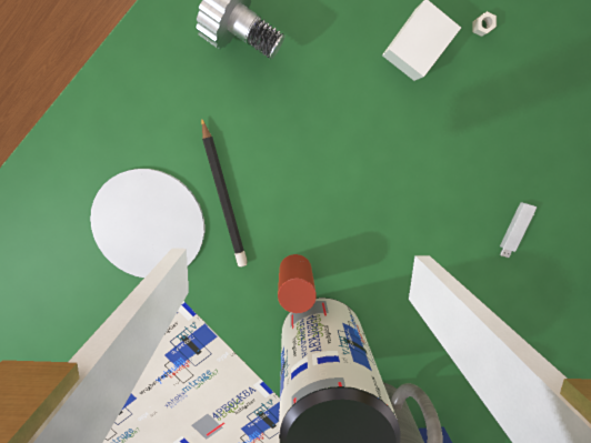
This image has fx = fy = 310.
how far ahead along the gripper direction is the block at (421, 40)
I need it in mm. 107
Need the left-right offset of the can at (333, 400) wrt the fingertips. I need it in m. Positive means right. 0.022
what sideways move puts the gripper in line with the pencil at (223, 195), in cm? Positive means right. -5.8
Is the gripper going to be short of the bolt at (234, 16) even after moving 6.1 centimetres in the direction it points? Yes.
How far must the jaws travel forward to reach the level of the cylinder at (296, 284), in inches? 2.8
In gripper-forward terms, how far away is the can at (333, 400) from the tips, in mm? 9
